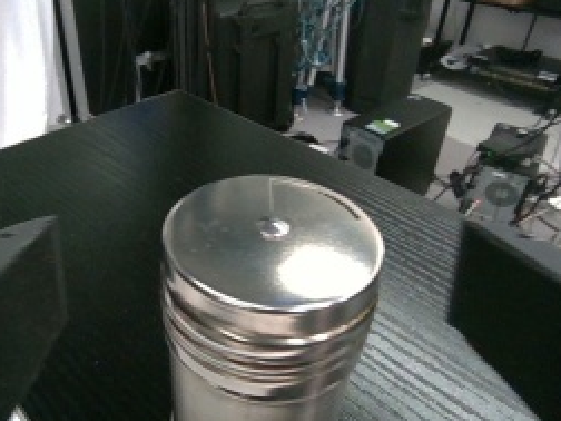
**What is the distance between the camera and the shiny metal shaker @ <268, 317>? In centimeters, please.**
8 cm

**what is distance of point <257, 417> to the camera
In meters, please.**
0.09 m

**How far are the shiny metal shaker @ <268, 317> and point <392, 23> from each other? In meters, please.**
2.30 m

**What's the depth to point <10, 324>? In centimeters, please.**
7 cm

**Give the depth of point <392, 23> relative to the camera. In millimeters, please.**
2174 mm

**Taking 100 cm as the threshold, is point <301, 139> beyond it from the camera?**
Yes

